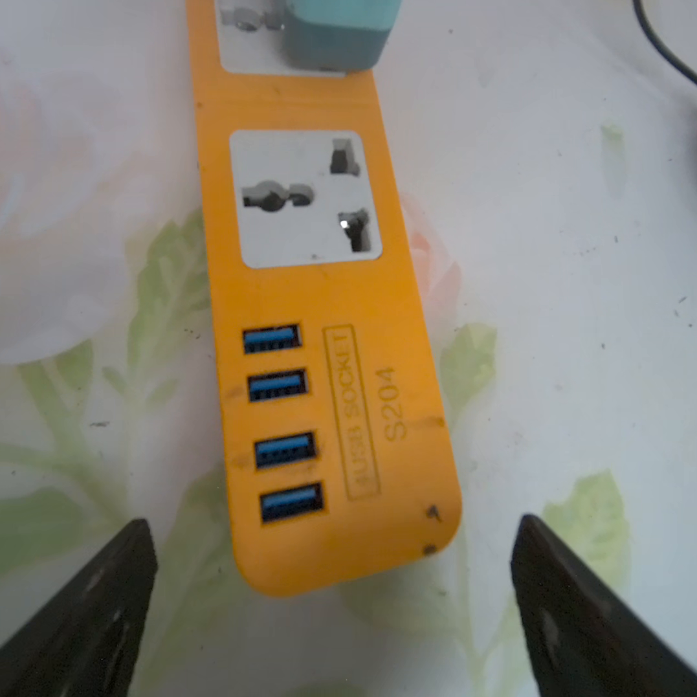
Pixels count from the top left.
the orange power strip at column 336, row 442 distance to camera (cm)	9.4
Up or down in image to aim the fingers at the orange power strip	up
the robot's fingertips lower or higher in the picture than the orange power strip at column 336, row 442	lower
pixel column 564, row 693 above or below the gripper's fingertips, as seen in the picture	below
